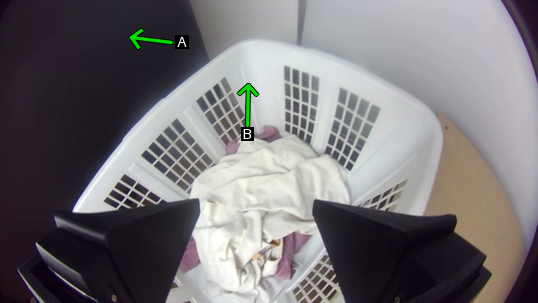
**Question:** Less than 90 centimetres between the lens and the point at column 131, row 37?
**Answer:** Yes.

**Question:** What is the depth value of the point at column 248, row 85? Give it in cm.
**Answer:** Around 42.3 centimetres.

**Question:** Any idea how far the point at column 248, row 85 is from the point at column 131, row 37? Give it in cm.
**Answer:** Around 59.7 centimetres.

